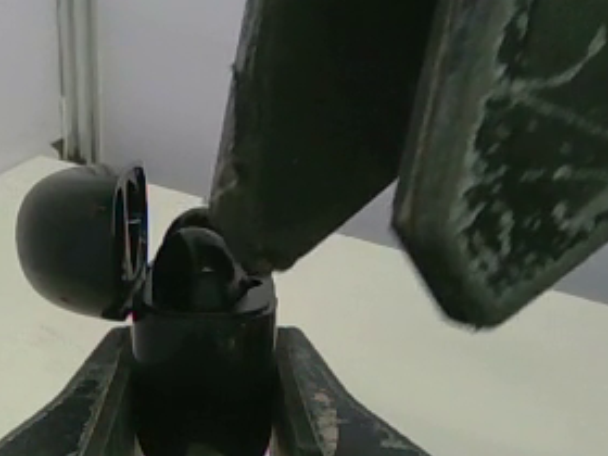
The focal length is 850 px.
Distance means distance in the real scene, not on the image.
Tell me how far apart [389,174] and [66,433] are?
0.06 meters

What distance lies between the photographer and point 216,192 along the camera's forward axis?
4.43 inches

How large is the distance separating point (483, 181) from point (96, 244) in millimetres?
63

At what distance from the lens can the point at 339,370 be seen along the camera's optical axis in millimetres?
628

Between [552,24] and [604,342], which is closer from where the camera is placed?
[552,24]

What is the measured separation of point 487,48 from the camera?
7.0 centimetres

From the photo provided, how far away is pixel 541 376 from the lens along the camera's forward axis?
644mm

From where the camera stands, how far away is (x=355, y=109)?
118 millimetres

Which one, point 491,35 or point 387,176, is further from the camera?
point 387,176

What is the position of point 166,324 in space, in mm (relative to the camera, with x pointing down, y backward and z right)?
(13, -115, -19)

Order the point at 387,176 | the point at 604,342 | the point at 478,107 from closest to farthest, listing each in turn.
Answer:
the point at 478,107, the point at 387,176, the point at 604,342

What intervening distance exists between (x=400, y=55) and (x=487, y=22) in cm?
5.1

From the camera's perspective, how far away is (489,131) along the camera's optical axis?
0.07 metres

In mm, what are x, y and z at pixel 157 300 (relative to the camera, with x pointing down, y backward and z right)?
(10, -118, -21)

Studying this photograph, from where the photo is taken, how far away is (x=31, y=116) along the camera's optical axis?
0.93 m

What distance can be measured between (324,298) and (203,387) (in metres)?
0.60

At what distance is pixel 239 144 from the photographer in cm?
11.1

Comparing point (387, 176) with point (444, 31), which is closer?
point (444, 31)

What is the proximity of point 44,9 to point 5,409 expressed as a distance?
509 millimetres

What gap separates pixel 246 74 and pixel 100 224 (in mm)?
29

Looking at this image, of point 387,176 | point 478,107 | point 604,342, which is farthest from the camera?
point 604,342

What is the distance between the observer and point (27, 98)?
0.91 meters

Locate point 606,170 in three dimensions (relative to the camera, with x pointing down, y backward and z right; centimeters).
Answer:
(-0.5, -7.6, 2.6)
